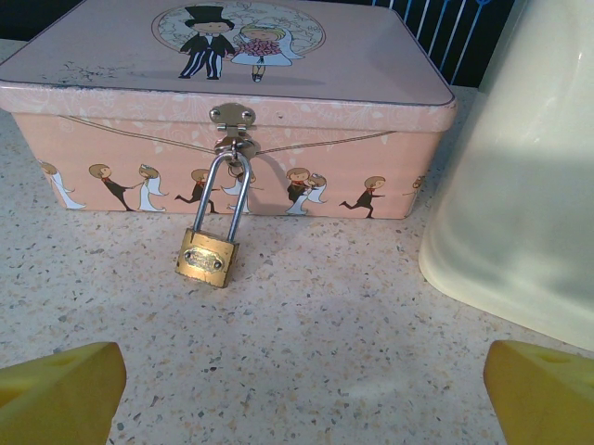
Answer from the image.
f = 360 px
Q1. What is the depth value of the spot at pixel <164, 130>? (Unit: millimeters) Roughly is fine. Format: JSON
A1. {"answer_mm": 192}

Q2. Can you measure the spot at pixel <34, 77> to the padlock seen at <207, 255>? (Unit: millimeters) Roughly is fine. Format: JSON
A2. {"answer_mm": 123}

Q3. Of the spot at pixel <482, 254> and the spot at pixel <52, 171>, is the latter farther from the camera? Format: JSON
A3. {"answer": true}

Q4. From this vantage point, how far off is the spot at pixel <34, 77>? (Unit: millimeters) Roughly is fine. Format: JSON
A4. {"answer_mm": 179}

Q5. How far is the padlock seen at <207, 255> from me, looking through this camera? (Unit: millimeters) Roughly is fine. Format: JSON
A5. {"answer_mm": 195}

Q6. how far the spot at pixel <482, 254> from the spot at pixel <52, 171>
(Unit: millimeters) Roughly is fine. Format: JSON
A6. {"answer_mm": 243}

